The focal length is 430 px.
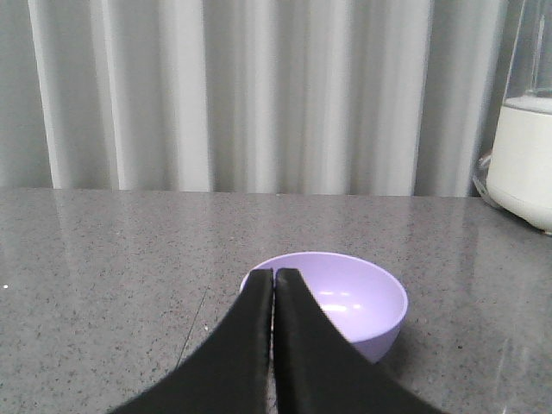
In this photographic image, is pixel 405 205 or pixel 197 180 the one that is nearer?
pixel 405 205

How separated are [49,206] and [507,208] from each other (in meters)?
0.71

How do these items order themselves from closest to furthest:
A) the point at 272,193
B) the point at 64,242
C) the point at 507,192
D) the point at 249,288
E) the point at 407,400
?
the point at 407,400
the point at 249,288
the point at 64,242
the point at 507,192
the point at 272,193

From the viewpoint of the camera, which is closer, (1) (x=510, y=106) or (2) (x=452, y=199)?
(1) (x=510, y=106)

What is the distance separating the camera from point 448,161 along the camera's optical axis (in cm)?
79.1

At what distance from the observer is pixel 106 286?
1.514 feet

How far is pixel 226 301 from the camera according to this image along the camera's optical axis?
434 mm

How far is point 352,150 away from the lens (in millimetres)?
766

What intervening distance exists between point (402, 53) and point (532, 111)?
0.23 meters

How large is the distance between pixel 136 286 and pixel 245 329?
16.15 inches

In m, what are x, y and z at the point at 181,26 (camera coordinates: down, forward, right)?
(-0.276, 0.709, -0.154)

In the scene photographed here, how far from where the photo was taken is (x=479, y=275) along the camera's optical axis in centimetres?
48.8

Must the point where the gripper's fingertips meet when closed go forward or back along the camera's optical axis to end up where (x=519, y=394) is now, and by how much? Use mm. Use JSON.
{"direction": "forward", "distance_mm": 197}

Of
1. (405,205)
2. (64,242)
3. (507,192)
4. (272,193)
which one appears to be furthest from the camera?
(272,193)

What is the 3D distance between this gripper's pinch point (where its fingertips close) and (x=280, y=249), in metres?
0.43

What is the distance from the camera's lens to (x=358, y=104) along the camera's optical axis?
747 millimetres

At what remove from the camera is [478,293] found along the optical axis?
1.476 ft

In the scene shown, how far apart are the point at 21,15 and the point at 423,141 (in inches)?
28.76

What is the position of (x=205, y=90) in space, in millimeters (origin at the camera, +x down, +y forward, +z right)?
(-176, 726, -118)

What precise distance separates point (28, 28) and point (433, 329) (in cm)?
78.3

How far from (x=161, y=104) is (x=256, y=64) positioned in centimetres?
19.3

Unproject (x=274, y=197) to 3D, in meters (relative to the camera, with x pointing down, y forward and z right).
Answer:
(0.007, 0.745, -0.001)

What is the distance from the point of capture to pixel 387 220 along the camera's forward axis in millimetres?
645

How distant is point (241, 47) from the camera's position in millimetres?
723

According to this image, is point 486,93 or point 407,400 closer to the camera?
point 407,400

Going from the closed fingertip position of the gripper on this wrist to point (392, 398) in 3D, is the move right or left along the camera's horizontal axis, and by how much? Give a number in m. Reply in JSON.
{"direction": "right", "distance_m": 0.017}

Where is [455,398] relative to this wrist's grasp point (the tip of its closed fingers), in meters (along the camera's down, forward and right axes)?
(0.119, 0.194, 0.131)
